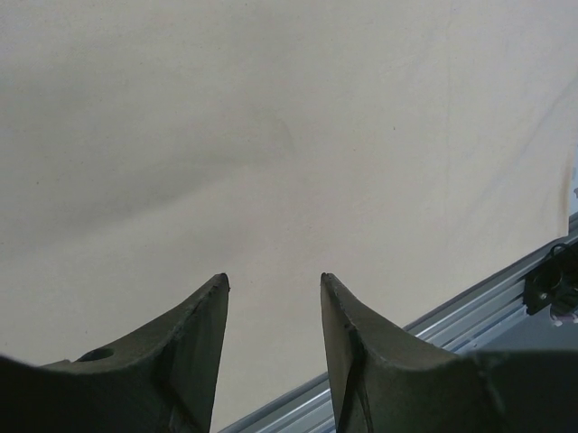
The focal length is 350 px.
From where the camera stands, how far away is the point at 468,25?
243 millimetres

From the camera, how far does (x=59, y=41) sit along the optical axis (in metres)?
0.157

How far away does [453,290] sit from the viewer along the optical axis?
36.7cm

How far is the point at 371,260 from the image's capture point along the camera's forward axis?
0.296m

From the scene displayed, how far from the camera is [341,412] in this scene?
0.092 m

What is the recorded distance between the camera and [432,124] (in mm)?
265

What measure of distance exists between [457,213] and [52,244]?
1.010ft

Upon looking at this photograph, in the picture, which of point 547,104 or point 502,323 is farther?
point 502,323

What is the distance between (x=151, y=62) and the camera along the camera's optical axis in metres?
0.175

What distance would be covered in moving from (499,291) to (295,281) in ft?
0.921

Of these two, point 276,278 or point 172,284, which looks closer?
point 172,284

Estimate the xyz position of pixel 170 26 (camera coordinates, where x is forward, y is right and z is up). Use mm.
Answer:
(172, -61, 95)

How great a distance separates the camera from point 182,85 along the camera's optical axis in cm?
18.5

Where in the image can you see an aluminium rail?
(488, 299)

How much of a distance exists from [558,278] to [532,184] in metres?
0.155

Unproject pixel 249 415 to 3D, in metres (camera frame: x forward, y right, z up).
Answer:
(0.310, -0.040, -0.174)

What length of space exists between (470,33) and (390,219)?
0.146 m

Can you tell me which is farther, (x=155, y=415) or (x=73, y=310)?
(x=73, y=310)
